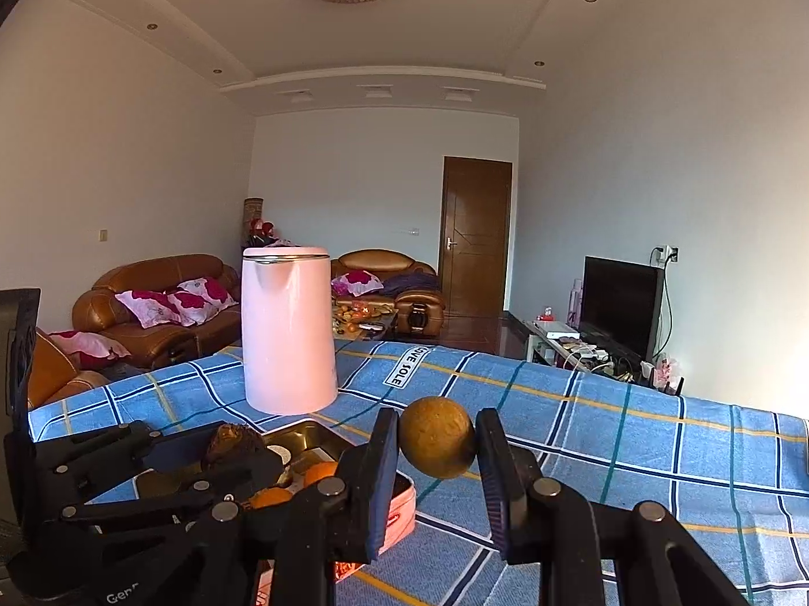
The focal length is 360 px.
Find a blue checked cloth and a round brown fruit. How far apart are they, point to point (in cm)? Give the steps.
Blue checked cloth: pixel (631, 449), depth ≈ 34.3 cm
Round brown fruit: pixel (437, 438), depth ≈ 10.7 cm
Offset across the image ≈ 24.7 cm
Depth offset = 34.3 - 10.7 = 23.6 cm
Distance = sqrt(offset across the image^2 + depth offset^2) = sqrt(24.7^2 + 23.6^2) = 34.2 cm
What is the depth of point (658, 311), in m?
1.370
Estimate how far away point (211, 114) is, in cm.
287.4
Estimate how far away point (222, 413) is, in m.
0.400
